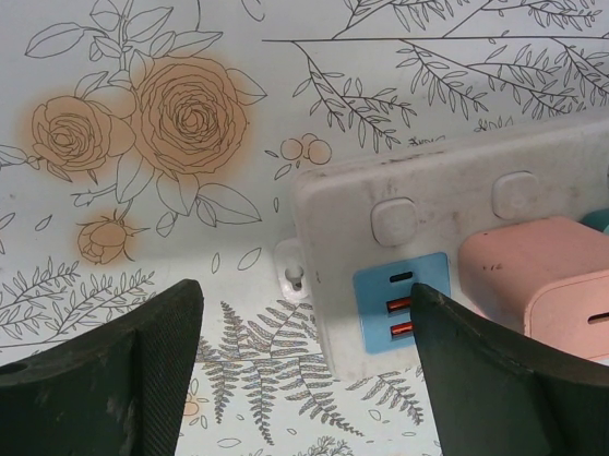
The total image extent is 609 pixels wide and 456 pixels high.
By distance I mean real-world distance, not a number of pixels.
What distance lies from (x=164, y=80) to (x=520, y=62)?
0.131m

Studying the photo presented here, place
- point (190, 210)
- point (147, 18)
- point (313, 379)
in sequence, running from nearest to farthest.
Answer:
point (147, 18) < point (190, 210) < point (313, 379)

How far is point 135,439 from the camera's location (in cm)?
9.2

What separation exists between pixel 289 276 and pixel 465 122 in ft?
0.300

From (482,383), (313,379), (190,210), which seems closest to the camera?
(482,383)

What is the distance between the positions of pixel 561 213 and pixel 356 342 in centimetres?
8.6

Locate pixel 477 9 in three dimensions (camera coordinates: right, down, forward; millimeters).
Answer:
(62, -78, 153)

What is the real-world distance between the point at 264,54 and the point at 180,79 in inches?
1.20

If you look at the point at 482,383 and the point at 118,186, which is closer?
the point at 482,383

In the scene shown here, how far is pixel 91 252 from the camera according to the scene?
16.3 cm

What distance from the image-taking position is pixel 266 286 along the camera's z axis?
175 mm

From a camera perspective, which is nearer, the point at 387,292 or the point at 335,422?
the point at 387,292

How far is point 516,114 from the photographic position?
0.546ft

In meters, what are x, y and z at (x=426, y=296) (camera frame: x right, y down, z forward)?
(0.038, 0.021, 0.132)

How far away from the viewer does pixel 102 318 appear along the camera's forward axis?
6.75 inches

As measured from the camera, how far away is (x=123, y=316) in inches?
4.20

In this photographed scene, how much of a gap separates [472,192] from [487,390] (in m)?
0.075

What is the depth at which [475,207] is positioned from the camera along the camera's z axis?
146mm

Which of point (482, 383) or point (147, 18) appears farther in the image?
point (147, 18)

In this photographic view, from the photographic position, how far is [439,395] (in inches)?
4.62

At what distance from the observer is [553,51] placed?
0.528 feet

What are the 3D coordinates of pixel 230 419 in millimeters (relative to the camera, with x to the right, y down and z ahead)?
(-34, 88, 193)

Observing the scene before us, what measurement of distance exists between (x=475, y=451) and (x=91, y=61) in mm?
160
